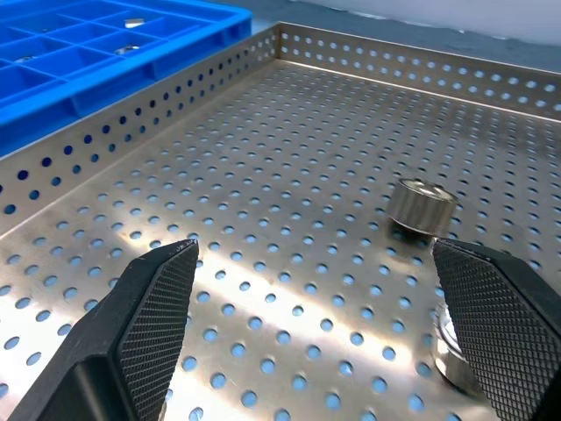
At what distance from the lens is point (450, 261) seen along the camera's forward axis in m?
0.093

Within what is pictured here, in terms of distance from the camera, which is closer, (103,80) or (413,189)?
(413,189)

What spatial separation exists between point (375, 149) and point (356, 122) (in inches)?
1.85

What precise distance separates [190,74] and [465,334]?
0.303 metres

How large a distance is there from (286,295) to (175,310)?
113 millimetres

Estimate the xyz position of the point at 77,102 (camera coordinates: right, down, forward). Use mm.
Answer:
(-135, -74, 234)

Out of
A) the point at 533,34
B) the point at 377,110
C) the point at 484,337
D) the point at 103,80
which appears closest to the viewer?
the point at 484,337

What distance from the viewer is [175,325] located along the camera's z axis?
0.267ft

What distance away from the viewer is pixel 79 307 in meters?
0.179

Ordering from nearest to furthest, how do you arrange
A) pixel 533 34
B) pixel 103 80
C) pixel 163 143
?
pixel 103 80
pixel 163 143
pixel 533 34

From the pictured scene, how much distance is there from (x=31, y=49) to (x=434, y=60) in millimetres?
415

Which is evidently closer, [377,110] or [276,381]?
[276,381]

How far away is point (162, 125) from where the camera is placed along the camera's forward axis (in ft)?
0.997

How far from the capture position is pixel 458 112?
0.354 m

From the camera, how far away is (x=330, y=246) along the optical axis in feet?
0.710

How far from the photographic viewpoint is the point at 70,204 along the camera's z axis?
0.770 ft

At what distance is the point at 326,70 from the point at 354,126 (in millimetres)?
132

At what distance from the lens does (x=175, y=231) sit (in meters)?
0.220

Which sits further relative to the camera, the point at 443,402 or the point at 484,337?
the point at 443,402

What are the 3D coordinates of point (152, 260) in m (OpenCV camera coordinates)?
(-0.029, 0.011, 0.080)

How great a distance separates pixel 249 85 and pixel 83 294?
279mm

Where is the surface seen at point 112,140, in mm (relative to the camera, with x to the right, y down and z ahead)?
(-124, -54, 262)

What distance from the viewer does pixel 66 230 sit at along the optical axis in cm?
21.8
